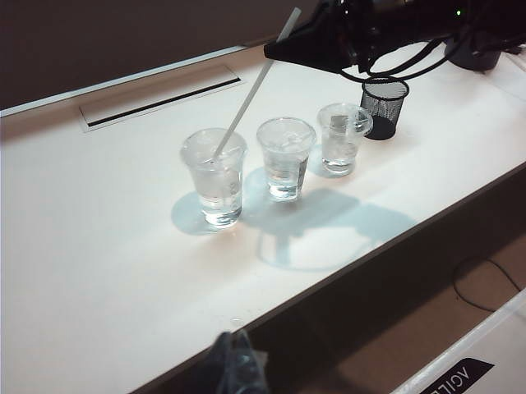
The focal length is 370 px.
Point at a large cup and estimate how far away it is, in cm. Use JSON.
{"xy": [218, 178], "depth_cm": 52.9}
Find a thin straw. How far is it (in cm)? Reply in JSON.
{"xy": [223, 143], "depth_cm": 53.9}
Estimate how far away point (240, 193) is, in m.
0.60
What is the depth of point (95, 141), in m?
0.78
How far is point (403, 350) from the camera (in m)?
1.36
